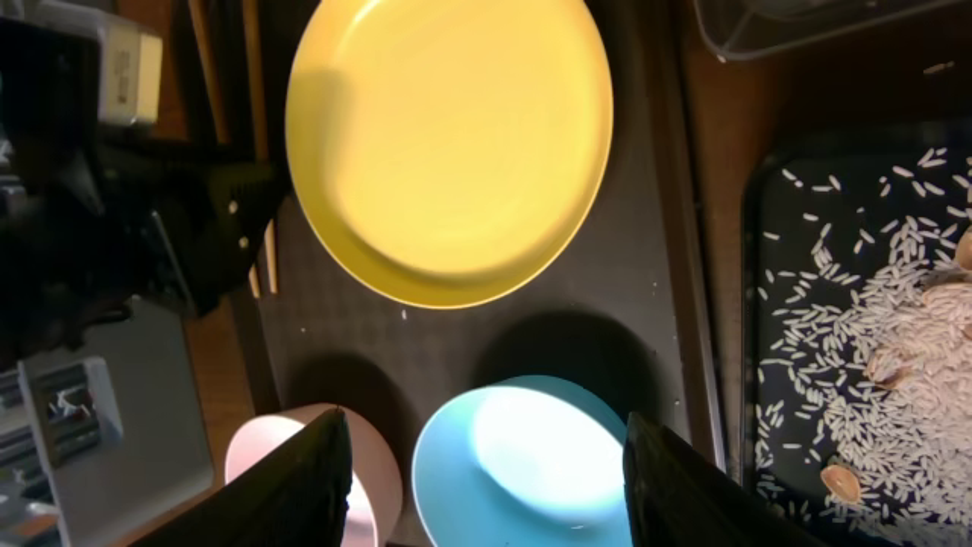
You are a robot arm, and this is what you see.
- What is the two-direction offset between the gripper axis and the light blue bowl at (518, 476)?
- 2.0 centimetres to the right, 14.8 centimetres down.
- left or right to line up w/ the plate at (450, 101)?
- Left.
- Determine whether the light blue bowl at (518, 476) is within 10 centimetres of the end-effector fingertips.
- no
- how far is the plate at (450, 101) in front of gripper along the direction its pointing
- Approximately 19.9 centimetres.
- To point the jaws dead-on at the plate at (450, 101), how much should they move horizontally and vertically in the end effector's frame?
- 1.8 centimetres to the left, 4.5 centimetres up.
